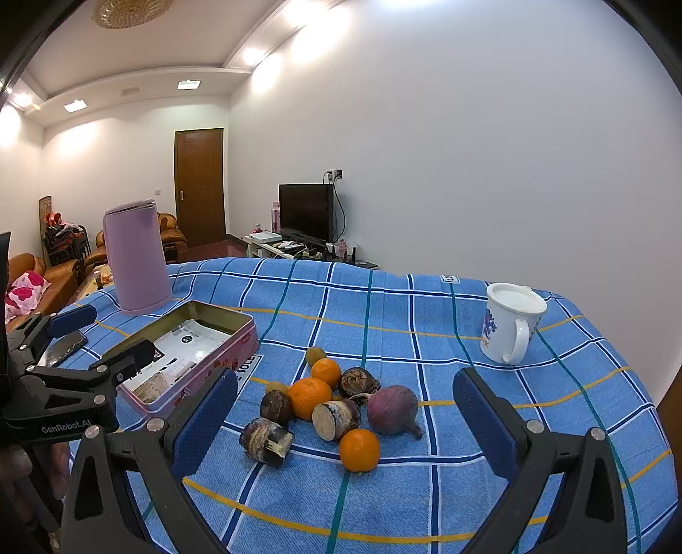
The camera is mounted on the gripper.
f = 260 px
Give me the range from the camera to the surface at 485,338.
0.349 meters
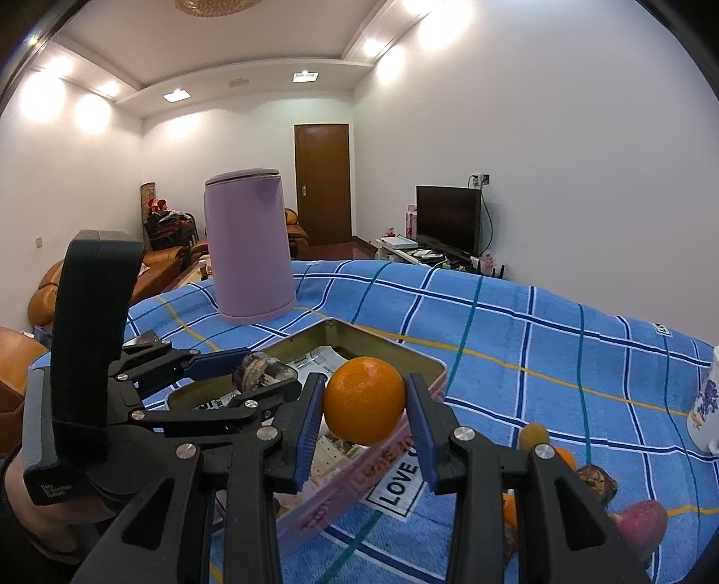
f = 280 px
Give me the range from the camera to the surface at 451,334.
0.327 meters
